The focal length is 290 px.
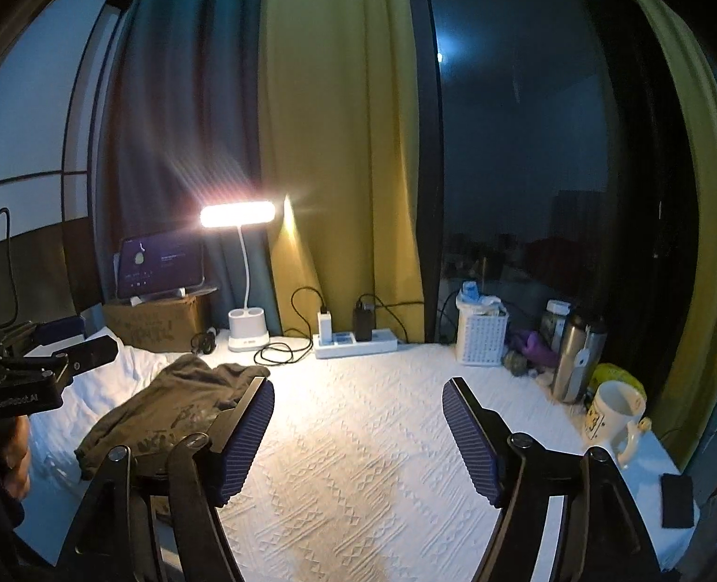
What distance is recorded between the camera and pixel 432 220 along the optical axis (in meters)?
0.65

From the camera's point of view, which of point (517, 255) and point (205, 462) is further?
point (517, 255)

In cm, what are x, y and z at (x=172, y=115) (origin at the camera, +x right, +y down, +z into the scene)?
(-47.3, -46.2, 53.0)

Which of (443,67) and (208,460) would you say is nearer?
(208,460)

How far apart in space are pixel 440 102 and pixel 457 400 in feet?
2.31

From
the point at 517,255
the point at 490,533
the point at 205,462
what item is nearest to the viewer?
the point at 205,462

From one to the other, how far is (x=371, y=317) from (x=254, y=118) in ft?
1.77

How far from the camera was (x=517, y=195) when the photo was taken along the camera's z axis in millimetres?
633

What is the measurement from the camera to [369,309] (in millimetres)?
659

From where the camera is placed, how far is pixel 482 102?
567 millimetres

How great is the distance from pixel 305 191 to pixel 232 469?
1.919 feet

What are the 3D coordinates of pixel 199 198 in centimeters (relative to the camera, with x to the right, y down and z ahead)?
(-37.8, -22.5, 59.6)

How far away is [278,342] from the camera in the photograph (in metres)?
0.71

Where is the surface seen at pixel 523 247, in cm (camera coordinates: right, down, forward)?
(43.1, -11.9, 66.8)

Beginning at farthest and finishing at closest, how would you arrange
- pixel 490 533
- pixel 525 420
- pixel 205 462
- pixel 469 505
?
pixel 525 420 > pixel 469 505 > pixel 490 533 > pixel 205 462

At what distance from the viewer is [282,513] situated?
0.27 metres

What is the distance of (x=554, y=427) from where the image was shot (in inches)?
14.52

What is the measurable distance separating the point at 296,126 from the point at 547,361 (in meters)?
0.72

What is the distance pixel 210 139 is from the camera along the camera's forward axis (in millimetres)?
544

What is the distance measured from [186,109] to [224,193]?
0.26 meters

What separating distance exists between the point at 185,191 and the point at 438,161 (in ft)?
2.02

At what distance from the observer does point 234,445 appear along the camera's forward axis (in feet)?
0.23

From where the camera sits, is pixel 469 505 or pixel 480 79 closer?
pixel 469 505
